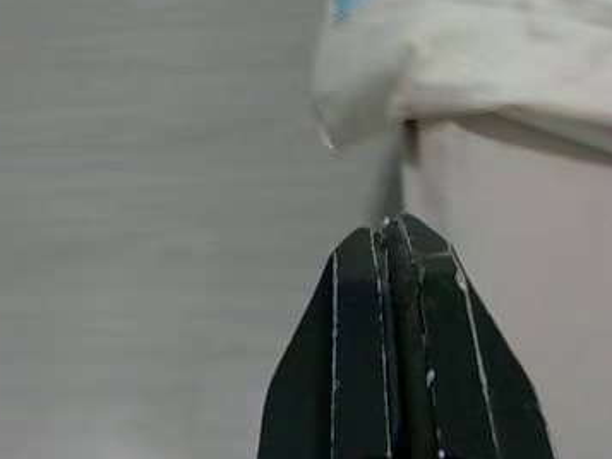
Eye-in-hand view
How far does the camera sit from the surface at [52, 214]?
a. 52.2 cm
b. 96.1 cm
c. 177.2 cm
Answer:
b
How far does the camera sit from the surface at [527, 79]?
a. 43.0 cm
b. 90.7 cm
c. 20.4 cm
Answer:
a
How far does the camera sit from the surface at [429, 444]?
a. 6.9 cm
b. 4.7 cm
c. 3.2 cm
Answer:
a
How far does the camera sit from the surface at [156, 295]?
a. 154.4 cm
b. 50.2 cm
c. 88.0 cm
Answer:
c
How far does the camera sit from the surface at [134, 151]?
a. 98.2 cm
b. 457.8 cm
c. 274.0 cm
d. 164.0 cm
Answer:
a
